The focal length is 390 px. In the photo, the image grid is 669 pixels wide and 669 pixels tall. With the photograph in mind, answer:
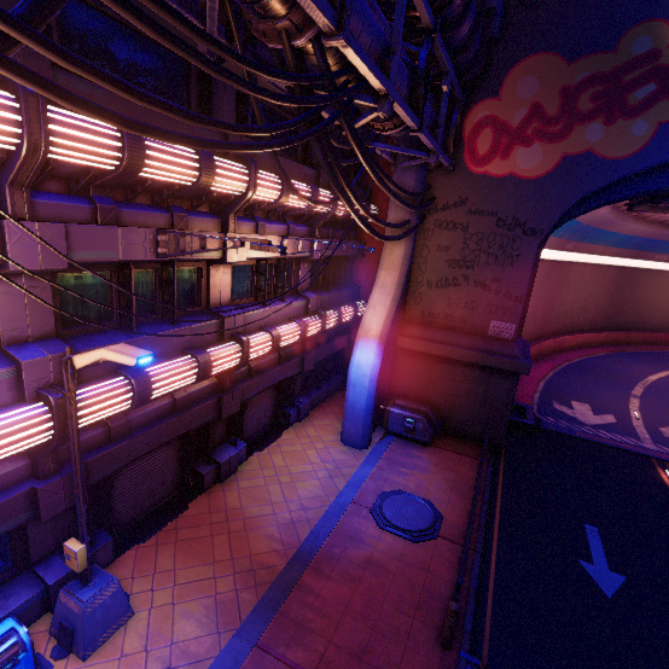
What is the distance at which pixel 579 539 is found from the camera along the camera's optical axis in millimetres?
11749

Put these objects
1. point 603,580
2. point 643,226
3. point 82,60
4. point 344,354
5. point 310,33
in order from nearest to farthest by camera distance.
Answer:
1. point 82,60
2. point 310,33
3. point 603,580
4. point 344,354
5. point 643,226

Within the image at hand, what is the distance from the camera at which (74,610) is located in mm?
7017

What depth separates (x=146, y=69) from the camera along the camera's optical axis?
8205 millimetres

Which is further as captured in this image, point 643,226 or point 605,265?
point 605,265

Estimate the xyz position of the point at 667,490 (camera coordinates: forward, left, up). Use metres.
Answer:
(14.82, -12.68, -5.98)

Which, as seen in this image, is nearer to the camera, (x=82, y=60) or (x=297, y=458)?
(x=82, y=60)

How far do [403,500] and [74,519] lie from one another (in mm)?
8870

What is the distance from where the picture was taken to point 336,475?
13.2 meters

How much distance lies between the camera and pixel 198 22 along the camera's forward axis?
5.68 m

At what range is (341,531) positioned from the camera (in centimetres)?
1073

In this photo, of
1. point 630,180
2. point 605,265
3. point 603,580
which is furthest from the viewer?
point 605,265

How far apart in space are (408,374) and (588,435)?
948 centimetres

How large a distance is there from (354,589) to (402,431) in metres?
7.55

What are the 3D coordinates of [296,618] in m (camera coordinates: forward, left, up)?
(8.17, 0.82, -6.10)

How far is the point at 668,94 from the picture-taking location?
12.3m

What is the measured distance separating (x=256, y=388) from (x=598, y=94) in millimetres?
15032

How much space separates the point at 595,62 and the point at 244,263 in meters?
13.2

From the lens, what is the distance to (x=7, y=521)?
6.70 meters

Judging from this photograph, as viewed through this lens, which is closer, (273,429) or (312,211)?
(312,211)

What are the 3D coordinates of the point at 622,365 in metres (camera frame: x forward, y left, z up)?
(32.17, -23.74, -2.57)

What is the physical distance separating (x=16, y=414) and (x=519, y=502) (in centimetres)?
1413

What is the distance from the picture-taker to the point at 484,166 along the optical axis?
1483 cm
